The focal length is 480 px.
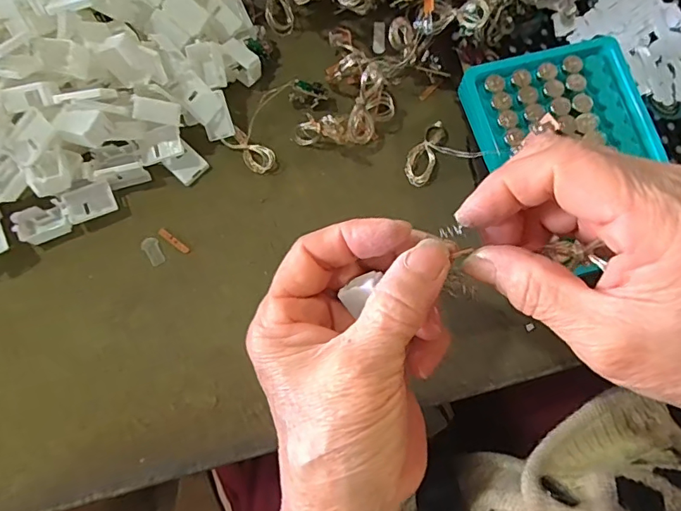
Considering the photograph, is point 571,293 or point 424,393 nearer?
point 571,293

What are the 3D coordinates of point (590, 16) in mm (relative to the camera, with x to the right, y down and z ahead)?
(162, -155, 312)

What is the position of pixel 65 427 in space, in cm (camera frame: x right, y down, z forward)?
(-14.8, 9.3, 25.9)

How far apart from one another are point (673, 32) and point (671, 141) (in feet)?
0.247

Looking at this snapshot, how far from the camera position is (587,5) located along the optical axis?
12.37 inches

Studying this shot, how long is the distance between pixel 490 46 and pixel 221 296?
231mm

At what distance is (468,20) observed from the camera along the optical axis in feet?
0.930

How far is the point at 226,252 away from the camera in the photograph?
0.281 m

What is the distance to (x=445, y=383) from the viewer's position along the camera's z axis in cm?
27.0

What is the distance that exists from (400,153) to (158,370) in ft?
0.627

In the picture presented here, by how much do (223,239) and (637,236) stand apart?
0.211 metres

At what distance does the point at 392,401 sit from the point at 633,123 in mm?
225

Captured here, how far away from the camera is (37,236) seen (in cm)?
28.0

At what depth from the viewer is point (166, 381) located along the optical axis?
0.869ft

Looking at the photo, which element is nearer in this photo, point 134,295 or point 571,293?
point 571,293

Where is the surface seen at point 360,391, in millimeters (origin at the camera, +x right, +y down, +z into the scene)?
(7, 48, 168)

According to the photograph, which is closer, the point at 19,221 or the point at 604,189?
the point at 604,189

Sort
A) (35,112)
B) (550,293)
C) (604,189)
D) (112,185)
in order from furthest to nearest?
(112,185) → (35,112) → (550,293) → (604,189)

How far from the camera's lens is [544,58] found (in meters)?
0.283

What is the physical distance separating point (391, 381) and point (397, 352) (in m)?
0.010

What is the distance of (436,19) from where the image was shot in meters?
0.295

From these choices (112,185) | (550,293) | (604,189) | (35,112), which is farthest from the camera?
(112,185)

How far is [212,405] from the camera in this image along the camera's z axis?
0.263m
